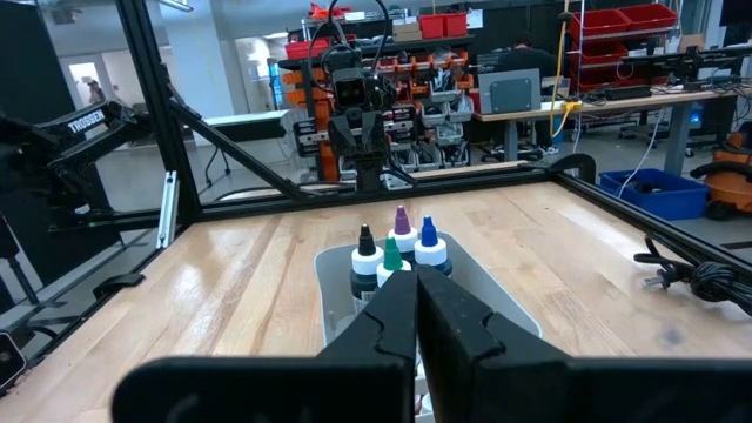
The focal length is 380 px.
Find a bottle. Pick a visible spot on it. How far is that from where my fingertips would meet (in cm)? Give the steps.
Where the fingertips would meet: pixel (414, 278), depth ≈ 10.9 cm
Bottle: pixel (431, 246), depth ≈ 32.4 cm
Forward = object depth - fingertip depth = 32.4 - 10.9 = 21.5 cm
Right of the fingertips ≈ 3.5 cm
Down from the fingertips ≈ 0.9 cm
Straight-line distance = √(forward² + right² + down²) = √(21.5² + 3.5² + 0.9²) = 21.8 cm
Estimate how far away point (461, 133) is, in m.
2.239
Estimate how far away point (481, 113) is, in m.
2.246
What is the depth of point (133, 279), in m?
0.532
